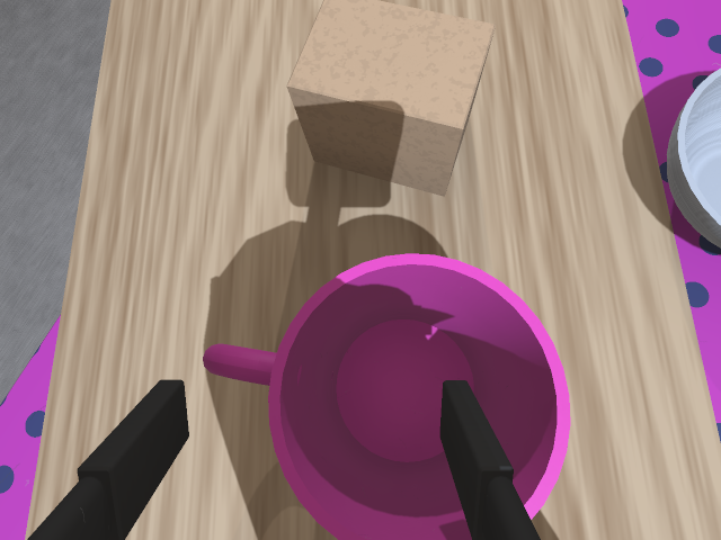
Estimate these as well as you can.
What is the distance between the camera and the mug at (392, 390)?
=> Roughly 20.5 centimeters.
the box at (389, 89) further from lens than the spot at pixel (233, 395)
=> no
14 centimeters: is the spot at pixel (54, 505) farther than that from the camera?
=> yes
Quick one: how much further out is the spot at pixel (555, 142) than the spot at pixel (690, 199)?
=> Estimated 5.0 centimeters.
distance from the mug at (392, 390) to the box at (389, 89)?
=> About 13.8 centimeters apart.
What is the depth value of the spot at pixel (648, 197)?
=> About 22.4 centimeters from the camera.
